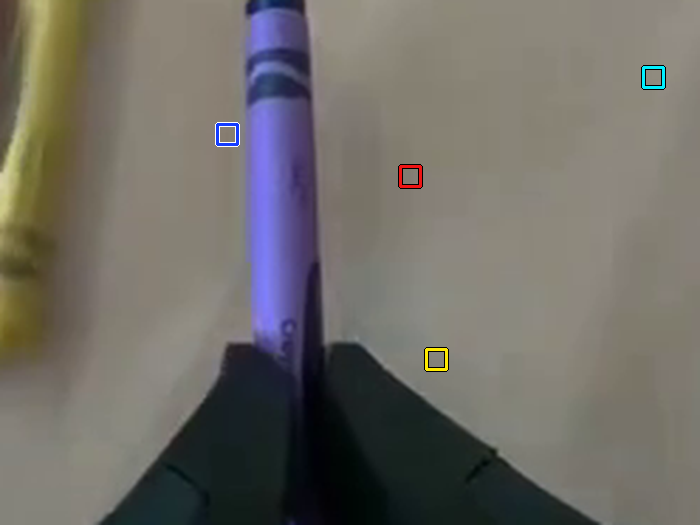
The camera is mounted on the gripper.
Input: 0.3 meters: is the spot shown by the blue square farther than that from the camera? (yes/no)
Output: No
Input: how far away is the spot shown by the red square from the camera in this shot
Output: 0.128 meters
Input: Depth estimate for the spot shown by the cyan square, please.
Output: 0.143 meters
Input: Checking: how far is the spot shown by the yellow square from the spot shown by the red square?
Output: 0.025 meters
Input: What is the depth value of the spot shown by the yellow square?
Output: 0.124 meters
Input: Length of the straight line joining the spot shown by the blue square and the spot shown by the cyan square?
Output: 0.065 meters
